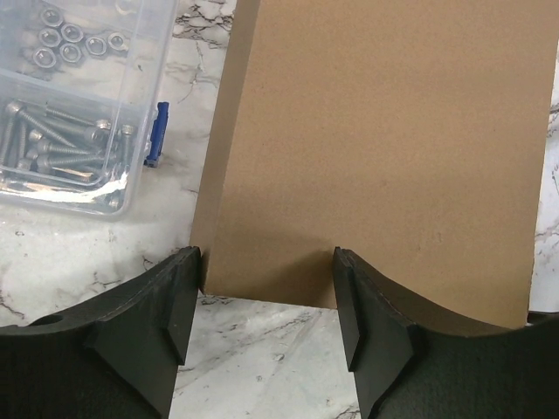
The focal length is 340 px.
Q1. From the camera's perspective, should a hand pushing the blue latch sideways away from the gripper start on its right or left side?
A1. right

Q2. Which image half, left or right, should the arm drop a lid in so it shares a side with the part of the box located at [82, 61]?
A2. left

